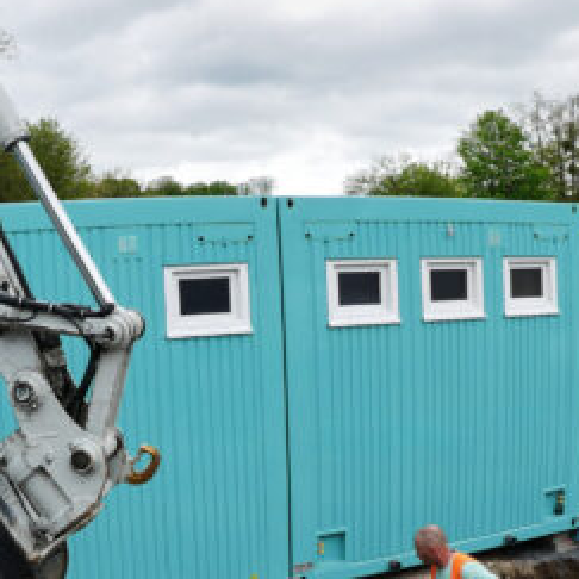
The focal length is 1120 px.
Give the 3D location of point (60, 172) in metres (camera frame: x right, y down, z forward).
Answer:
(-5.82, -2.91, 29.95)

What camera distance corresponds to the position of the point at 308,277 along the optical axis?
8935mm

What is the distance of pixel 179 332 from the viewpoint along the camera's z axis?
8.49 metres

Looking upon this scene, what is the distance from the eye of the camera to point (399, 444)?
941cm

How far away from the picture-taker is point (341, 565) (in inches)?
356

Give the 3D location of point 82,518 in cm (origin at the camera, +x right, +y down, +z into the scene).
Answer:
(-81, 90, 440)

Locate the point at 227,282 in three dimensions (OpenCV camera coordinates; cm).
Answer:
(-46, -4, 866)

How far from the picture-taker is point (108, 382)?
4.50 m

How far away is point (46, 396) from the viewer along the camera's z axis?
176 inches

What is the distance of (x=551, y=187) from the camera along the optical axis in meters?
40.2

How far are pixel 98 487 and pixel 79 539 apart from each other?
4005mm

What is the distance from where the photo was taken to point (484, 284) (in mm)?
9912

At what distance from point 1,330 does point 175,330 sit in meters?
3.93

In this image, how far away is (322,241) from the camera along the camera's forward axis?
9.01m
